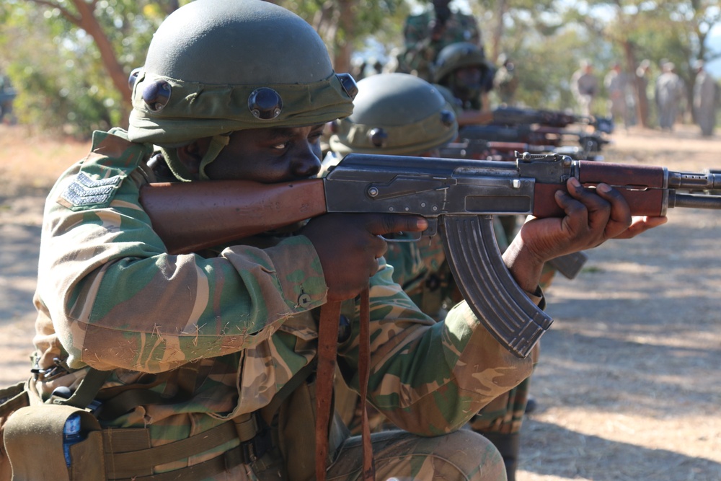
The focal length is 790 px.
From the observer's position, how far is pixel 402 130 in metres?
3.75

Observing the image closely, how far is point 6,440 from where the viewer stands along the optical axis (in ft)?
6.60

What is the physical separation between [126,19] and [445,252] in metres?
11.3

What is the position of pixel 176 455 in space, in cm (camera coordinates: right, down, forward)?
(-49, 57, 208)

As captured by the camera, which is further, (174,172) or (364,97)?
(364,97)

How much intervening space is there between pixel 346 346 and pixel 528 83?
27.6m

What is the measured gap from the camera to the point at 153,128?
2.16 m

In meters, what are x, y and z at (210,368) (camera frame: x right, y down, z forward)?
(-0.41, 0.36, 2.18)

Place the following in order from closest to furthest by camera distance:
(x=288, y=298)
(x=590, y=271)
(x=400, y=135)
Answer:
(x=288, y=298) < (x=400, y=135) < (x=590, y=271)

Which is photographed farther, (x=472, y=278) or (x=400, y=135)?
(x=400, y=135)

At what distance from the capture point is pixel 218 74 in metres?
2.13

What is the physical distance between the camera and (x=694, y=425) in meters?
4.26

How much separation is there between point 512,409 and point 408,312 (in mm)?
1270

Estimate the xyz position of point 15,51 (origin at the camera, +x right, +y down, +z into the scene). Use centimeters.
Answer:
(-1115, -610, 2542)

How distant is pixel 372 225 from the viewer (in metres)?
2.17

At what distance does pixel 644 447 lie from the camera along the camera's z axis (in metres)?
4.01

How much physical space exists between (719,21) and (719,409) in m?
30.2

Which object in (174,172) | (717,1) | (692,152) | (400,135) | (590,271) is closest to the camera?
(174,172)

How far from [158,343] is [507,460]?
2077 millimetres

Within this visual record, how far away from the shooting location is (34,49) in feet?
77.8

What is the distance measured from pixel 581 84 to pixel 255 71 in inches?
902

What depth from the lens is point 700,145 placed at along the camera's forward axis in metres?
21.2

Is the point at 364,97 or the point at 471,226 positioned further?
the point at 364,97
